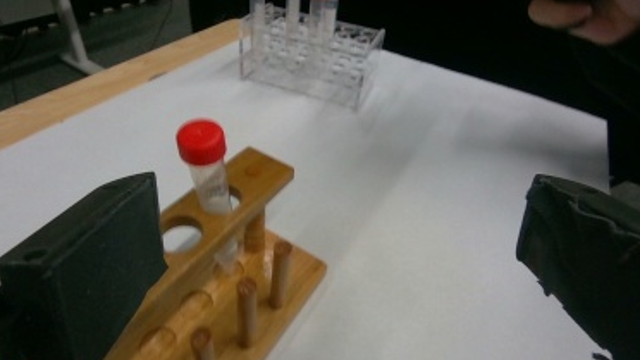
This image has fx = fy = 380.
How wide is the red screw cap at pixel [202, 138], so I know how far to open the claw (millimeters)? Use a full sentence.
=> The red screw cap at pixel [202, 138] has a width of 20mm.
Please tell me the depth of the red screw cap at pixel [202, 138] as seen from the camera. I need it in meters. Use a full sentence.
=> The red screw cap at pixel [202, 138] appears at a camera distance of 0.161m.
